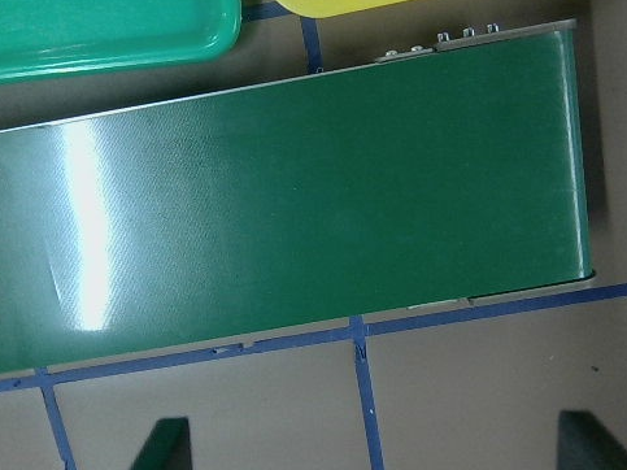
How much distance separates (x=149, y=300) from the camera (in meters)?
0.38

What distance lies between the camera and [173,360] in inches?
18.22

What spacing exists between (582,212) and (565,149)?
40 millimetres

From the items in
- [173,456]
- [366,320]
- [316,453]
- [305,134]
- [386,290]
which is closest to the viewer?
[173,456]

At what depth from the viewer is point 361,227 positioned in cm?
36.2

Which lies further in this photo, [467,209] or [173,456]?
[467,209]

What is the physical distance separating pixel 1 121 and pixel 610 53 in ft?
1.37

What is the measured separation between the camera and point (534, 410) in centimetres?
47.1

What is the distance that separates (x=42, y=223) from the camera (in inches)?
14.41

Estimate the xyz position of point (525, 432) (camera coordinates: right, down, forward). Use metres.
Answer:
(0.166, 0.155, 0.477)

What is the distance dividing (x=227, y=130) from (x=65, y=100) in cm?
14.0

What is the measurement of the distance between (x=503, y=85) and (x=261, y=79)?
0.16 m

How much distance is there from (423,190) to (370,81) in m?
0.07

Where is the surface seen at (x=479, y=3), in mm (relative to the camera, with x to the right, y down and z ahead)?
(110, -153, 391)

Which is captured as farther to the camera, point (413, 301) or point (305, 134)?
point (413, 301)

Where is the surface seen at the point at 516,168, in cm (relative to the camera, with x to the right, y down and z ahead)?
(11.9, -3.9, 35.1)

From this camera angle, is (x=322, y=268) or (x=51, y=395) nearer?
(x=322, y=268)

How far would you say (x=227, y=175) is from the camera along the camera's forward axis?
0.36 metres

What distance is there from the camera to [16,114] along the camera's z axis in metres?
0.42

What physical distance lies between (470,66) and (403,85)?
39 mm

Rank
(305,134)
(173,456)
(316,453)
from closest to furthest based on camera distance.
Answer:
1. (173,456)
2. (305,134)
3. (316,453)

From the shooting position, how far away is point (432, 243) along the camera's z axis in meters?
0.36

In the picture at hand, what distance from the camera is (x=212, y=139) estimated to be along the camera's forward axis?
0.35m
